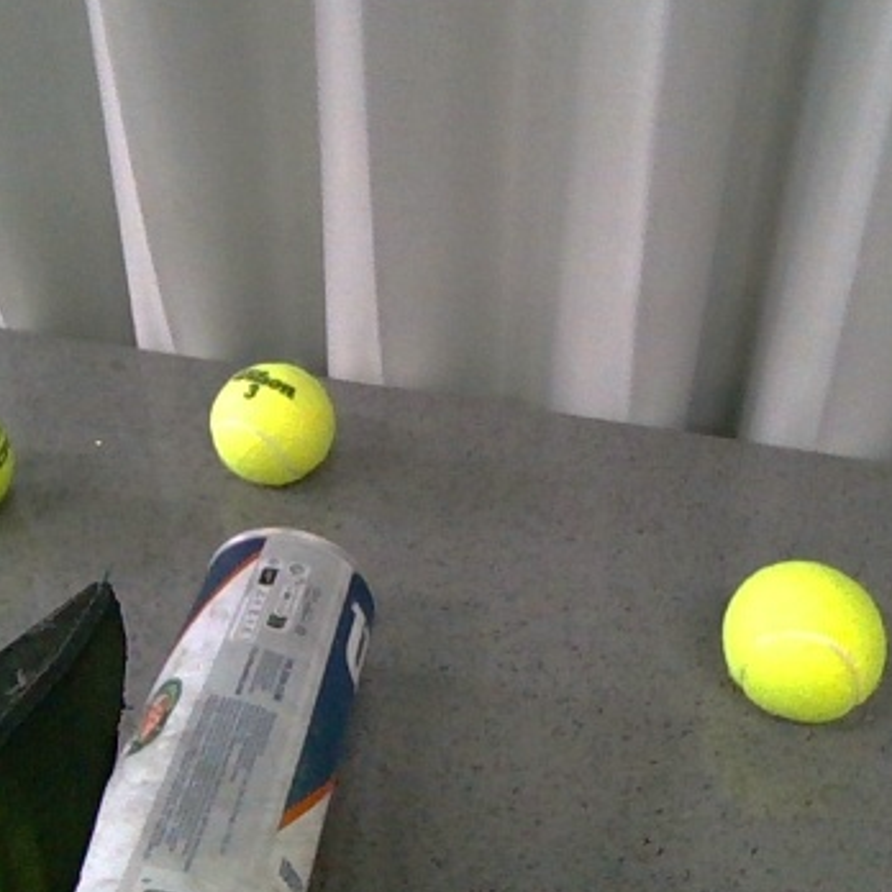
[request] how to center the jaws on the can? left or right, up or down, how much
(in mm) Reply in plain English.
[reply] The alignment correction needed for the can in the gripper frame is 85mm to the left and 212mm down.
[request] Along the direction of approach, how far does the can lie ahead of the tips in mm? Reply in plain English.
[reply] Projected onto the approach axis, the distance from the fingertips to the can comes to 116mm.
